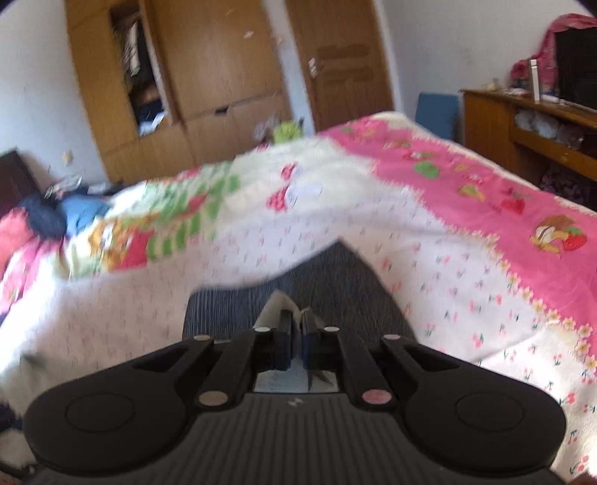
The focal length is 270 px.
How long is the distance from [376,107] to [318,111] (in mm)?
646

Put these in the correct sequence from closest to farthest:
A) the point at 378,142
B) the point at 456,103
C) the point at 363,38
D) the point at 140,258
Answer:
1. the point at 140,258
2. the point at 378,142
3. the point at 456,103
4. the point at 363,38

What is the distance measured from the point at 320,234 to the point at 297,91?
2.48 m

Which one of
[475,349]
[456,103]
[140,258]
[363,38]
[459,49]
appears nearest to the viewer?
[475,349]

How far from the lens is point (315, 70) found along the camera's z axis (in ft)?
7.56

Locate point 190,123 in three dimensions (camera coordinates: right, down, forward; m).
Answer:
(-0.824, -1.003, 1.943)

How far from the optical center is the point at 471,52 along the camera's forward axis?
1236mm

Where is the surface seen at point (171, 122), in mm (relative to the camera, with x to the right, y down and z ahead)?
(-967, -997, 1879)

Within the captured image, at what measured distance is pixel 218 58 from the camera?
5.548 feet

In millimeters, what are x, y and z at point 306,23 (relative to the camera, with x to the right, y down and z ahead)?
(121, -2186, 2032)

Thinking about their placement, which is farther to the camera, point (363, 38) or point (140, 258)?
point (363, 38)

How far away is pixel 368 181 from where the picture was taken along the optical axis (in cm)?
60.2

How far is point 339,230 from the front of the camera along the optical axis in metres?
0.44

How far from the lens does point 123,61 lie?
1.56 m

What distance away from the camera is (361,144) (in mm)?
872

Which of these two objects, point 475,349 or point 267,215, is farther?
point 267,215

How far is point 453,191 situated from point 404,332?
388 millimetres

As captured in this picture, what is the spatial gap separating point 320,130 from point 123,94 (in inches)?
75.37

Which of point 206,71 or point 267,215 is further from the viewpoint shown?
point 206,71

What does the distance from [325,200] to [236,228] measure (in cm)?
19.0

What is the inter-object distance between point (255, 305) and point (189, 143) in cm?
213.1

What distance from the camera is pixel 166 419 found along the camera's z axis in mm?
44

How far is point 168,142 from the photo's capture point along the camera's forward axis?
6.564 feet
